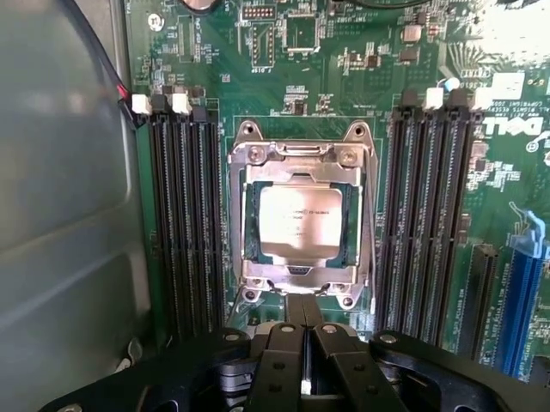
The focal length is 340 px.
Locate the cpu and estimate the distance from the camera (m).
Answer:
(302, 212), 0.175 m

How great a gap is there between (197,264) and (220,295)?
0.076ft

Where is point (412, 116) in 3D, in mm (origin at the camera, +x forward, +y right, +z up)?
(151, 62, 42)

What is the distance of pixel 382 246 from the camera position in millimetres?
179

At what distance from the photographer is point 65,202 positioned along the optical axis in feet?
0.458

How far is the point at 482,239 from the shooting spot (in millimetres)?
175

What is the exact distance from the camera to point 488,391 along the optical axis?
7.5cm

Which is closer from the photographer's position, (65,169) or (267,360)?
(267,360)

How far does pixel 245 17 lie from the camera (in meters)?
0.162

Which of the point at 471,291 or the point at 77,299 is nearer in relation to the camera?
the point at 77,299

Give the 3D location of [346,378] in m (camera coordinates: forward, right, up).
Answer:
(0.077, 0.017, -0.039)

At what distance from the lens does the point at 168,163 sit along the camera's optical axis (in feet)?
0.597

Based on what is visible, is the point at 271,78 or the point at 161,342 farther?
the point at 161,342

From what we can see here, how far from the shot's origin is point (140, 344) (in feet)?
0.661

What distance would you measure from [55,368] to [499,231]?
0.218 m

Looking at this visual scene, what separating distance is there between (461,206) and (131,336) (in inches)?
7.72

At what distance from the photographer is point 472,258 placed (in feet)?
0.582

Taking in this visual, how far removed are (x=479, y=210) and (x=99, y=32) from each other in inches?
8.04
